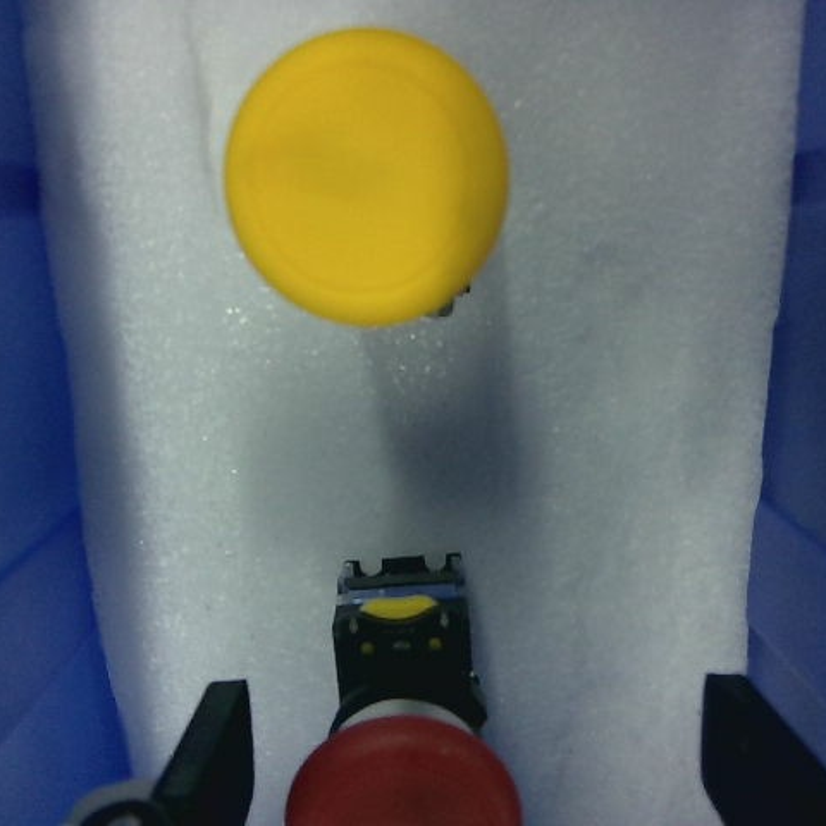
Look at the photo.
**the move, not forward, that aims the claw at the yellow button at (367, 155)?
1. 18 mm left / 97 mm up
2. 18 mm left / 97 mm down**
1

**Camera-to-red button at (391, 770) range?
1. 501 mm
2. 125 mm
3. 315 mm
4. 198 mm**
2

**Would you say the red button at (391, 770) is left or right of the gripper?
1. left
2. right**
1

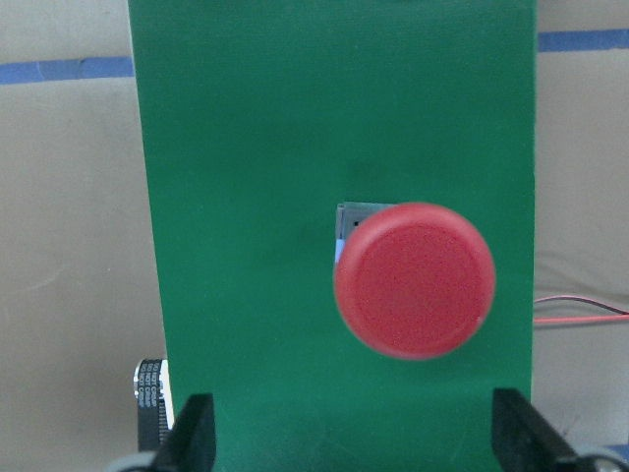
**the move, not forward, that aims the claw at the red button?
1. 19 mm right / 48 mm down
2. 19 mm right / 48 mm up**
2

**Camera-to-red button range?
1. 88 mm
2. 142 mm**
2

